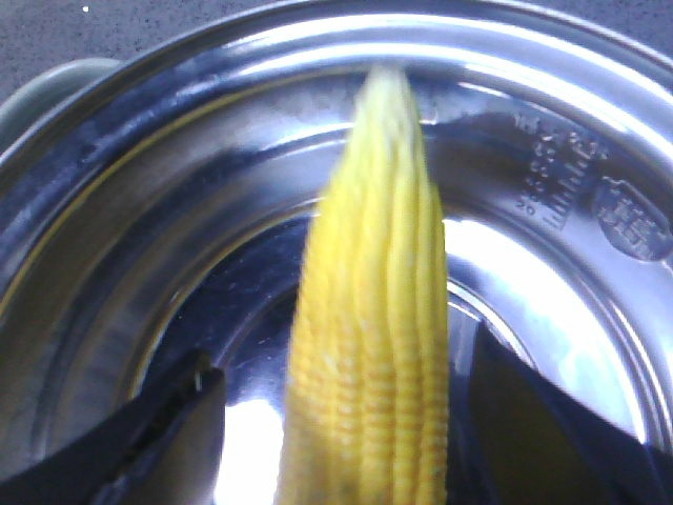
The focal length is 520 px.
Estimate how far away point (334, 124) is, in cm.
17.1
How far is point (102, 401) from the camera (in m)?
0.174
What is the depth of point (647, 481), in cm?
6.4
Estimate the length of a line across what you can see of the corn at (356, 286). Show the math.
Real span ≈ 3.6 cm
Endpoints: (301, 285), (445, 289)
Span in the image = √((445 - 301)² + (289 - 285)²) = 144 px
